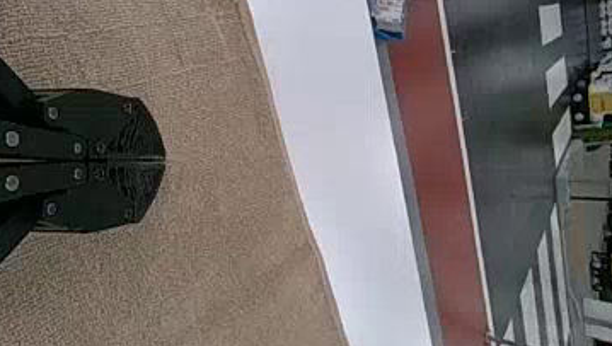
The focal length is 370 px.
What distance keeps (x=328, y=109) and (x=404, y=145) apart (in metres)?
1.901

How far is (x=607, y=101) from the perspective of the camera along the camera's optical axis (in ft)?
22.744

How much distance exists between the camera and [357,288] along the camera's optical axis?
0.368m

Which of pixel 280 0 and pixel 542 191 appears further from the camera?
pixel 542 191

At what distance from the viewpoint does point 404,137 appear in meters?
2.159

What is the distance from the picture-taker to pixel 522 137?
14.305 ft

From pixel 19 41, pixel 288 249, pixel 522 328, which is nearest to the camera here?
pixel 19 41

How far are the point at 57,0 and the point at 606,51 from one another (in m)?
15.801

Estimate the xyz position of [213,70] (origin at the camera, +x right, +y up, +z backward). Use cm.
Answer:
(-6.4, 7.1, -24.9)

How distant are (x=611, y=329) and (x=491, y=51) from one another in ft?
17.223

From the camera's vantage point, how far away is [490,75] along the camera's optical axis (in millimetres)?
3483

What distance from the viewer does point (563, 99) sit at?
6626 millimetres

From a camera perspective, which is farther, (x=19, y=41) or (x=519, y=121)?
(x=519, y=121)

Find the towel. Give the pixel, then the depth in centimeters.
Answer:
[225, 213], 25.5 centimeters

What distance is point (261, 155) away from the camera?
28.0 cm

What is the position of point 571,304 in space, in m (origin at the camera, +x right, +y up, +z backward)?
(4.249, -2.100, -6.142)

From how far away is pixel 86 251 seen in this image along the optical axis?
0.188 meters

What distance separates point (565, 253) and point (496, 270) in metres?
3.512
